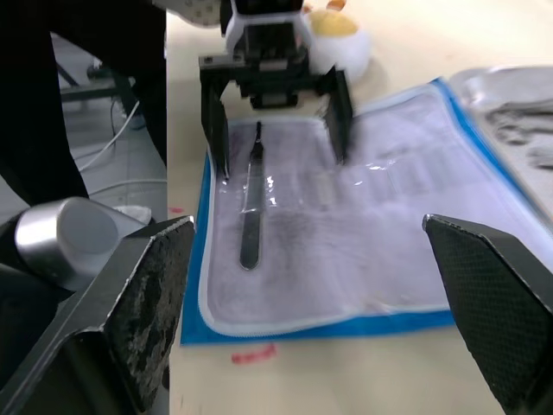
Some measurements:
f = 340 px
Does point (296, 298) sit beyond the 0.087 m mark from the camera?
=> Yes
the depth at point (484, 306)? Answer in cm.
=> Roughly 7.3 cm
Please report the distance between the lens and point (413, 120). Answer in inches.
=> Roughly 9.6 in
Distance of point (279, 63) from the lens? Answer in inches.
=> Roughly 8.5 in
